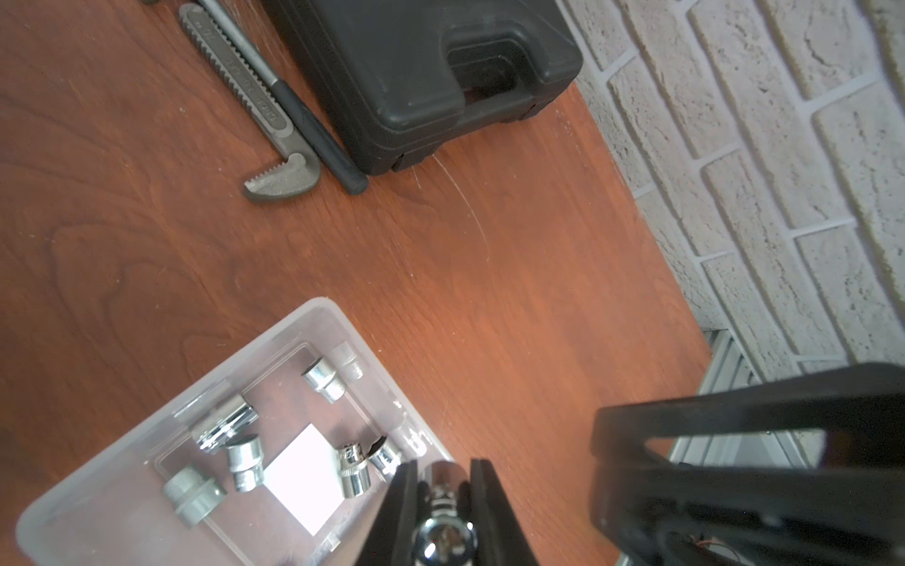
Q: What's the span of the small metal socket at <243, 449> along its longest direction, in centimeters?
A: about 2.6 cm
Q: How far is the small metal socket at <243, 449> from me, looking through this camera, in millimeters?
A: about 163 mm
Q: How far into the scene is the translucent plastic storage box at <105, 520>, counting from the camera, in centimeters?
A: about 14.7 cm
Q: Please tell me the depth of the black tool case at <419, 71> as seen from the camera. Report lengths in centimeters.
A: about 19.8 cm
